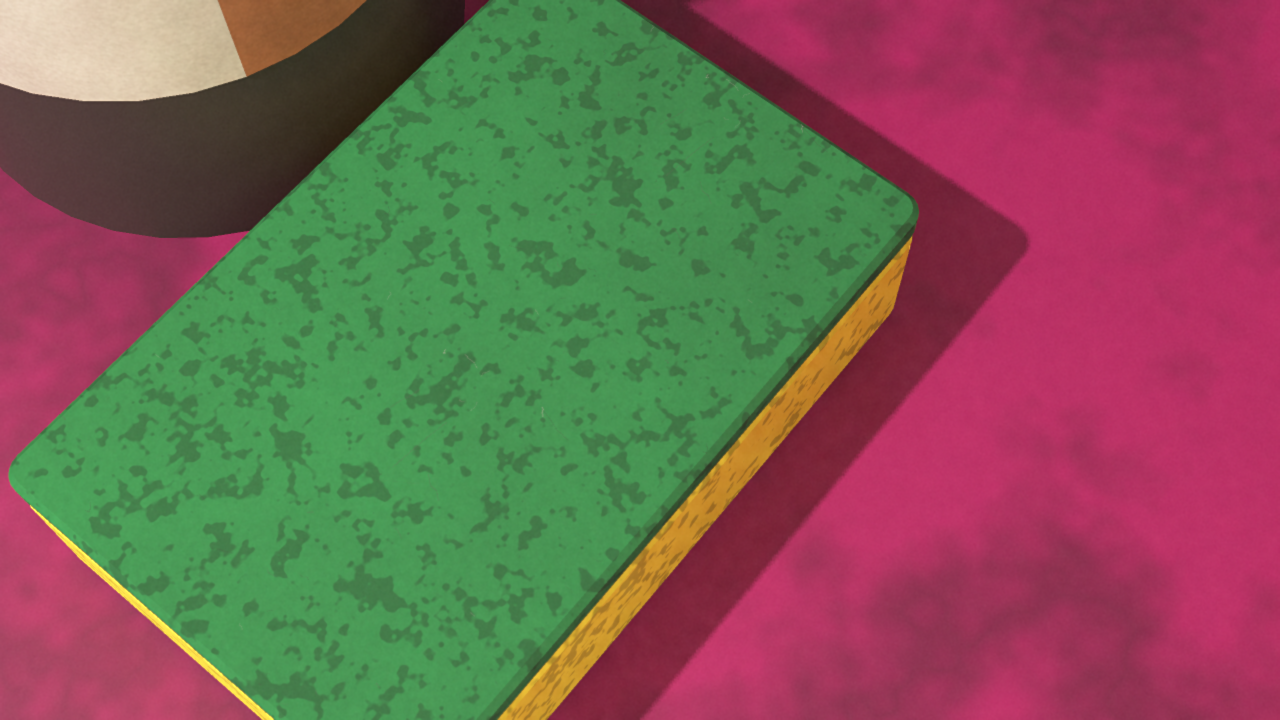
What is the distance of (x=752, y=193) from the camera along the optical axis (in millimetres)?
247

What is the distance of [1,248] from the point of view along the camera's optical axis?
0.921 ft

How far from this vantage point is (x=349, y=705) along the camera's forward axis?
8.54 inches

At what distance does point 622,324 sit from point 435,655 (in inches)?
2.05

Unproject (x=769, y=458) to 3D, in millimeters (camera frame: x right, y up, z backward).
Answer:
(20, -15, -264)

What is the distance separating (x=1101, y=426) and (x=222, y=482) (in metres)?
0.13

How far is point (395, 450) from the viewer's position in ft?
0.76

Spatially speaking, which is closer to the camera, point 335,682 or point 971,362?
point 335,682

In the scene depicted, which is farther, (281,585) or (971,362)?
(971,362)

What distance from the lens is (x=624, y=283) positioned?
0.792 feet

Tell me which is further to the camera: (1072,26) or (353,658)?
(1072,26)

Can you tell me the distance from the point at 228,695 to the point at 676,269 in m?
0.09

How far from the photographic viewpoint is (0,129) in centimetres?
26.4

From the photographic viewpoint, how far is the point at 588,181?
0.815 feet

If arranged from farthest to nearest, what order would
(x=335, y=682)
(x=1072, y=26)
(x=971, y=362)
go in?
(x=1072, y=26)
(x=971, y=362)
(x=335, y=682)

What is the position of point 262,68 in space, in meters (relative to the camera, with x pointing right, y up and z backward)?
(-0.054, 0.041, -0.247)

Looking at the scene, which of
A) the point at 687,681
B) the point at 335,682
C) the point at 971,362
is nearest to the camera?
the point at 335,682

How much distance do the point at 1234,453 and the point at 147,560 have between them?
15.9cm

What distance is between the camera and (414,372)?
236 mm

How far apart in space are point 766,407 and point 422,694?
6.2 centimetres

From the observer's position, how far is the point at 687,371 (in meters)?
0.24

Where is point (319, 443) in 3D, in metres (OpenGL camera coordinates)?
(-0.043, -0.011, -0.232)

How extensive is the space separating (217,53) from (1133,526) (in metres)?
0.15
